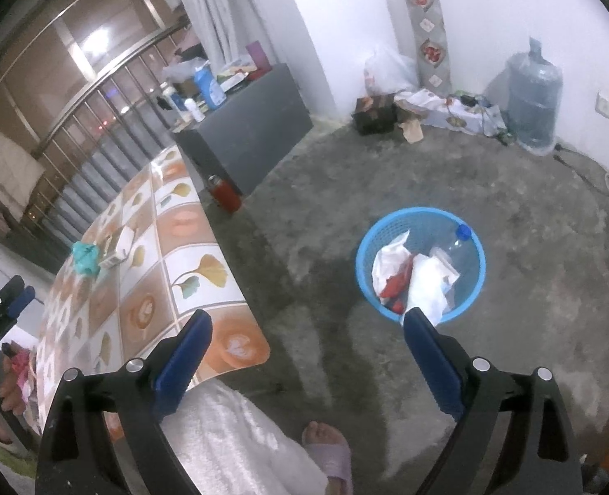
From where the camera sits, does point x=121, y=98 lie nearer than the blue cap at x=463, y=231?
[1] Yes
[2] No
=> 2
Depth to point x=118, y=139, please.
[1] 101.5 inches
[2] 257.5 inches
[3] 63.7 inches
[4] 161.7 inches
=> 3
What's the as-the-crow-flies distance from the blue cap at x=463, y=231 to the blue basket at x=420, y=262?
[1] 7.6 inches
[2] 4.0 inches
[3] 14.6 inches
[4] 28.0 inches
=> 2
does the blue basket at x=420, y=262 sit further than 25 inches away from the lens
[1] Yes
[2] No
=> 2
